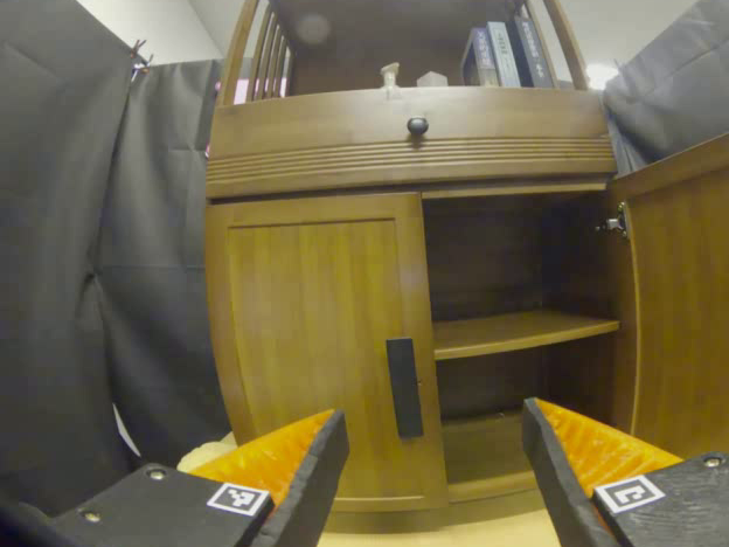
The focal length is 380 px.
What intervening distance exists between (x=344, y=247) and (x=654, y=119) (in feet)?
4.058

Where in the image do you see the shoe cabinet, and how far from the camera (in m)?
(407, 264), 0.474 m

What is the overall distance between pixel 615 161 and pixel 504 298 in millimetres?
472

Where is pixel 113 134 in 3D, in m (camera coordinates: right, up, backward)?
(-0.962, 0.516, -1.072)

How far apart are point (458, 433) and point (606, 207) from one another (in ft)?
2.034

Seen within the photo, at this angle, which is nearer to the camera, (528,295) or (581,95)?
(581,95)

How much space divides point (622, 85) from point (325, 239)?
56.76 inches

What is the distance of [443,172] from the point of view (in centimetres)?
46.7

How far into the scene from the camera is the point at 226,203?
0.499 meters

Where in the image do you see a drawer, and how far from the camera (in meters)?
(407, 130), 0.477 meters

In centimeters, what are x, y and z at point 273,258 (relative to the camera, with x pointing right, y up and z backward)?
(-12.0, 1.9, -48.3)

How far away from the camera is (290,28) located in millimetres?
812

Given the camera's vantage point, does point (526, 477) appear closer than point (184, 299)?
Yes

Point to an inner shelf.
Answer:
[519,332]

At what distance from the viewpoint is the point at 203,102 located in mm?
1214

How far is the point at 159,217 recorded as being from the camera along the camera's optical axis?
1.110 meters

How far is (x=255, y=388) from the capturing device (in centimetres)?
48.8

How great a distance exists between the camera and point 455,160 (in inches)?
18.41

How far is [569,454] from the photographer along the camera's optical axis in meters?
0.100

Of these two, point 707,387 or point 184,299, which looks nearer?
point 707,387
